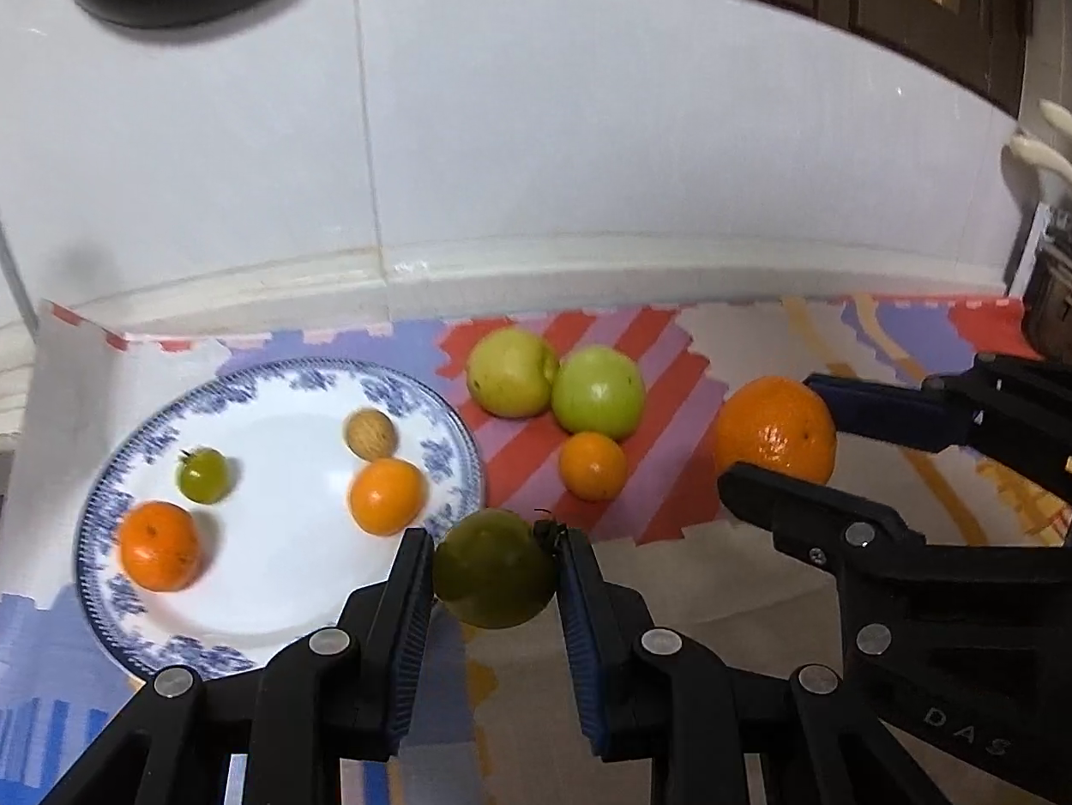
1. Relative to the dark green fruit @ 496,567, is the small orange @ 593,464 closer to or farther from the camera?
Farther
2. answer left or right: which way must the blue-patterned plate @ 115,497 move to be horizontally centred in the image?
Right
3. Left or right: which way does the small orange @ 593,464 travel to reach the blue-patterned plate @ 115,497 in this shot?
Left
4. one word, left or right: which side of the dark green fruit @ 496,567 is the blue-patterned plate @ 115,497 on in the picture?
Left
5. Can you confirm whether the small orange @ 593,464 is wider than 80 mm? Reply YES or NO.
NO
6. Does the blue-patterned plate @ 115,497 lie farther from the camera than the dark green fruit @ 496,567, or closer to it?
Farther
